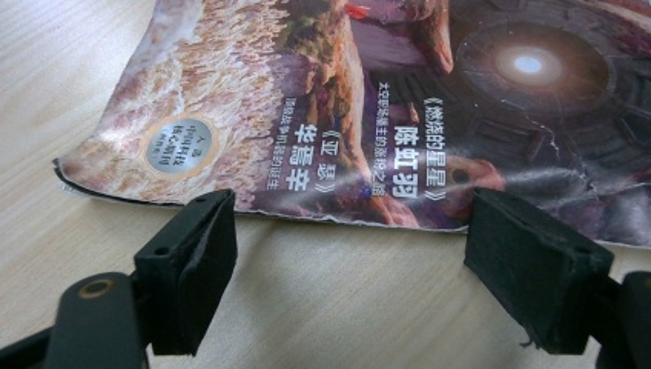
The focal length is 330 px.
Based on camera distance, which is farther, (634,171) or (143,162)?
(143,162)

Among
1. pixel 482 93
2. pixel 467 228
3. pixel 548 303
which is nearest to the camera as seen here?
pixel 548 303

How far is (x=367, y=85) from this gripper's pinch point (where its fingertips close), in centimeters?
4.6

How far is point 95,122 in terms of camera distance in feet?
0.467

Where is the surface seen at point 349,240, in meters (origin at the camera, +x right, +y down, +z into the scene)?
(0.008, 0.018, 0.109)

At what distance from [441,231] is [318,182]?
4.2cm

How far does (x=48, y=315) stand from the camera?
11.0 cm

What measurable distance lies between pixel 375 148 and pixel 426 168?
0.018 m

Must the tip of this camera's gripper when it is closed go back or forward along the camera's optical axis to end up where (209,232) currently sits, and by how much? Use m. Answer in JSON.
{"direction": "back", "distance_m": 0.038}

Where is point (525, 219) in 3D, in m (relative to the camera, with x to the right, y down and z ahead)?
(0.043, 0.007, 0.071)

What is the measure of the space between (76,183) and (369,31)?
0.124m

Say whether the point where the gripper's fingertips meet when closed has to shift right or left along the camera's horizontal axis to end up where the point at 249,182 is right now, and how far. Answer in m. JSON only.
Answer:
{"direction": "left", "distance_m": 0.035}

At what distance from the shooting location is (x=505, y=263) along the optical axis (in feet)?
0.244

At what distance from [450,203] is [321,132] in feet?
0.161

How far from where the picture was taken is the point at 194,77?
0.135m

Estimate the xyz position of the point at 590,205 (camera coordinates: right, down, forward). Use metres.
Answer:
(0.077, 0.006, 0.096)

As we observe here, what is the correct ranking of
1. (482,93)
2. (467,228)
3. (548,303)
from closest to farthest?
(548,303)
(467,228)
(482,93)

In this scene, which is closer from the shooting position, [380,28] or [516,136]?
[516,136]

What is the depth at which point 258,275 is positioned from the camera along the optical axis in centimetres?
10.8

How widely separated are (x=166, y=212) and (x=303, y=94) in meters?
0.066

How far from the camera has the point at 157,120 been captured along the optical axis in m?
0.128

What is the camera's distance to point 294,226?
0.370 feet

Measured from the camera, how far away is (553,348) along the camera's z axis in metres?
0.064

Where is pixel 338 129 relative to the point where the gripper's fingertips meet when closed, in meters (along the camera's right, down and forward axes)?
(-0.005, -0.027, 0.004)

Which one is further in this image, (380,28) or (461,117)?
(380,28)

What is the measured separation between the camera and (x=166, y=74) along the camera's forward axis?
138 mm
